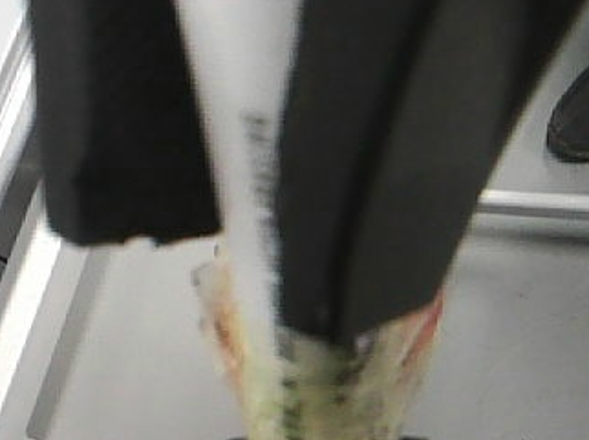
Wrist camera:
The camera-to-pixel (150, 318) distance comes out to four hundred twenty-eight millimetres.
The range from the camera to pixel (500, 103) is sixty-four millimetres.
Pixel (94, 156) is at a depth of sixty-eight millimetres.
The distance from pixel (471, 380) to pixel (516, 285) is one hundred thirty-two millimetres.
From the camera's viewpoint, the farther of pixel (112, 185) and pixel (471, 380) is pixel (471, 380).
